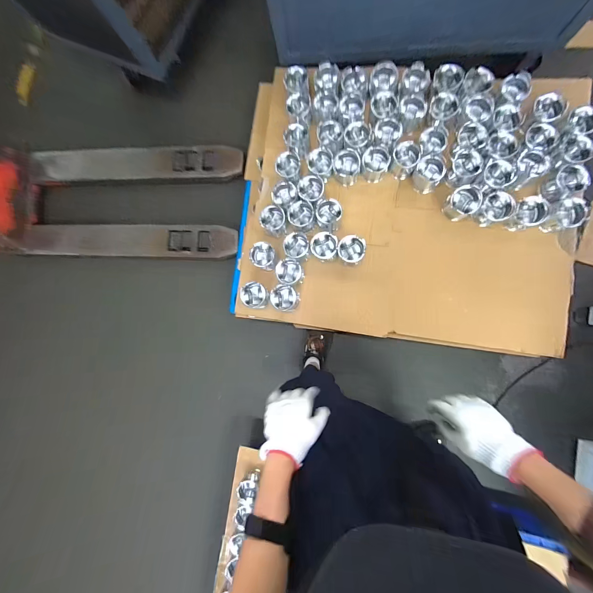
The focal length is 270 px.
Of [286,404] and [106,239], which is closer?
[286,404]

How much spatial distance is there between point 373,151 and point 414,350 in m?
0.854

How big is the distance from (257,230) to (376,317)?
587 millimetres

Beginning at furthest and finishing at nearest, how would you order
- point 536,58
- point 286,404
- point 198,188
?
point 198,188
point 536,58
point 286,404

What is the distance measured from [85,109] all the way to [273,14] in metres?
1.076

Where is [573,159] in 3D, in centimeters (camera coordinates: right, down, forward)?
(91.3, -45.2, 90.7)

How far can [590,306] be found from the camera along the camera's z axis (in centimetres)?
112.1

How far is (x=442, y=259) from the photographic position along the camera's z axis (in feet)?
3.356

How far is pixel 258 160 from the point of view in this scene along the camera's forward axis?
1108 mm

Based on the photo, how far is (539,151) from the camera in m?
0.871

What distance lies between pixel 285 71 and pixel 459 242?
2.965ft

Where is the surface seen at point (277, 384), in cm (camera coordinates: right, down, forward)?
(-8.7, 39.9, 124.3)

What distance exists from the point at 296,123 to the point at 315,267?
0.527m

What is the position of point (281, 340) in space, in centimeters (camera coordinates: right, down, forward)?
(-7.1, 20.4, 126.4)

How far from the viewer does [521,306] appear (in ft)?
3.163

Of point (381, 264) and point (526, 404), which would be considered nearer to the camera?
point (381, 264)

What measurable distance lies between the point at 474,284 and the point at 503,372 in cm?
46.8

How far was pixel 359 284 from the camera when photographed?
3.497ft

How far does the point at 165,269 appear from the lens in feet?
4.288

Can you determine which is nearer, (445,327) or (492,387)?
(445,327)

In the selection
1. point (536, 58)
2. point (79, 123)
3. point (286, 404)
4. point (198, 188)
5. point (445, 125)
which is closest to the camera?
point (286, 404)

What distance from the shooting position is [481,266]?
100.5cm

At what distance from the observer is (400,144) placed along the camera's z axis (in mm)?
950
